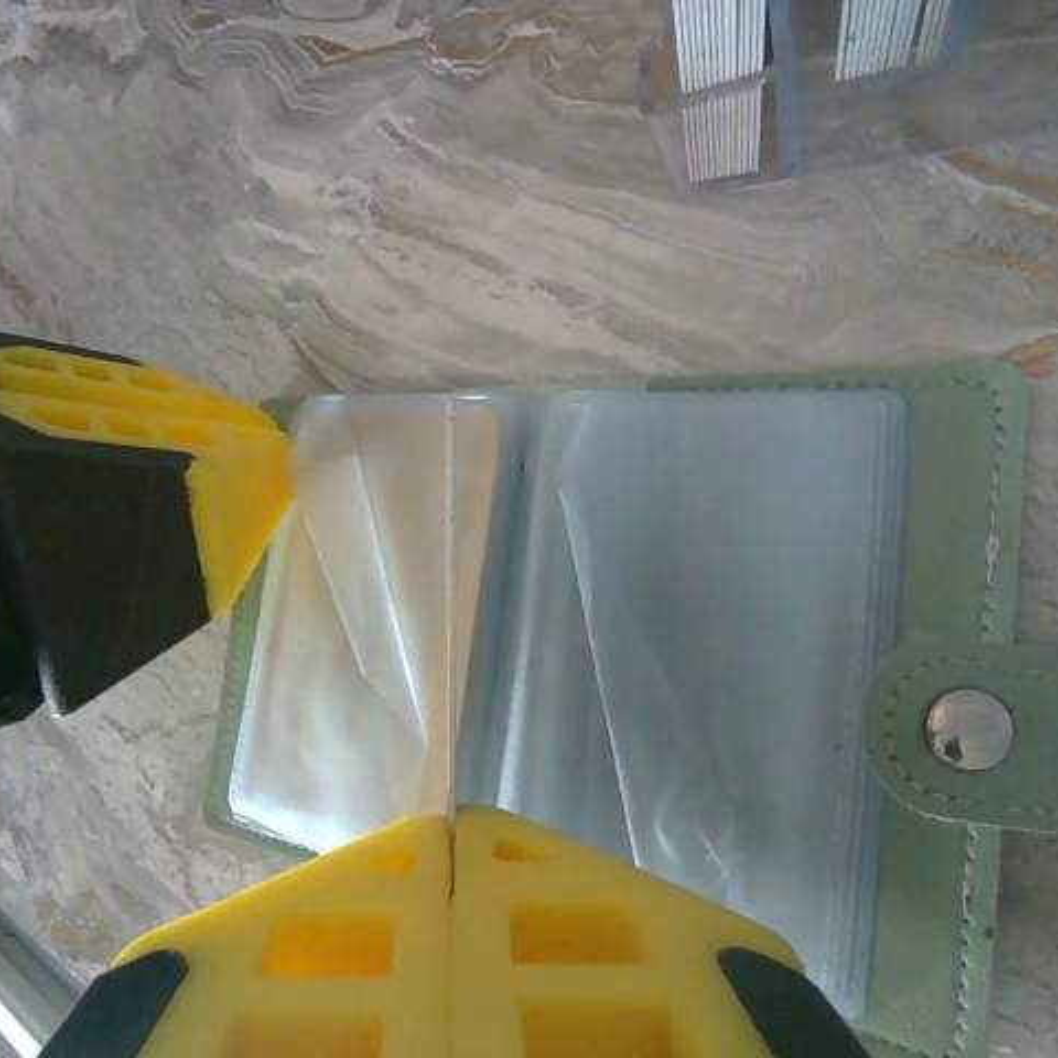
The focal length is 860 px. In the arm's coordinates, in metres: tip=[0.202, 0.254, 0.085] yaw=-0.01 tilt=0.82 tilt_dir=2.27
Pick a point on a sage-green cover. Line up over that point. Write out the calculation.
Sage-green cover: pixel (931, 968)
Where the gripper would land: (675, 778)
Offset right in the image ≈ 0.036 m
Offset up in the image ≈ -0.026 m
Image right, in the arm's axes = (cos(yaw), sin(yaw)) = (cos(-0.01), sin(-0.01)) = (1.000, -0.010)
Image up, in the arm's axes = (-sin(yaw), cos(yaw)) = (0.010, 1.000)
Move = offset right × image right + offset up × image up = 0.036 × (1.000, -0.010) + (-0.026) × (0.010, 1.000) = (0.036, -0.026) m
Target = tip + move = (0.202, 0.254) + (0.036, -0.026) = (0.238, 0.228) m
Distance to move = √(0.036² + (-0.026)²) = 0.044 m
Lined up before moving (within 0.02 m)? 0.044 ≥ 0.02, so no
